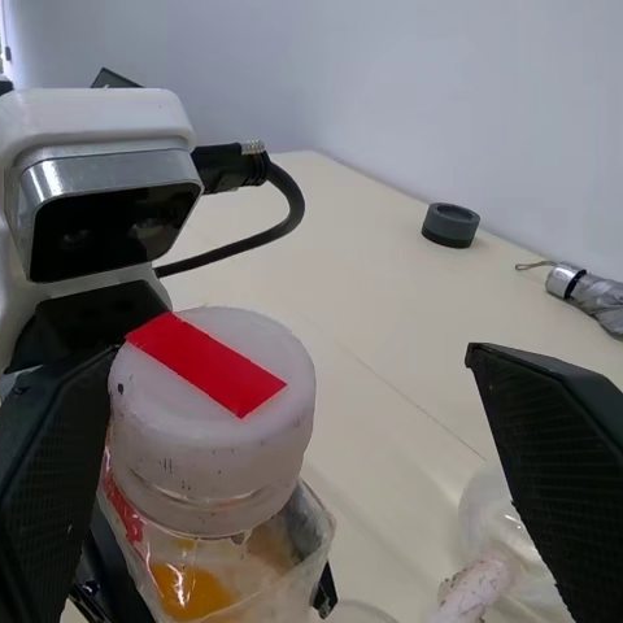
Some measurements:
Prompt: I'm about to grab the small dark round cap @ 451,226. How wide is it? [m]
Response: Something like 0.058 m.

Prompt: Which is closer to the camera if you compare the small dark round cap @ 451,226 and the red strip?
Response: The red strip is the nearer one.

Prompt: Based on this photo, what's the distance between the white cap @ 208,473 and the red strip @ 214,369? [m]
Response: They're about 0.020 m apart.

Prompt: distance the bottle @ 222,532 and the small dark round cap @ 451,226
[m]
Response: Approximately 0.581 m.

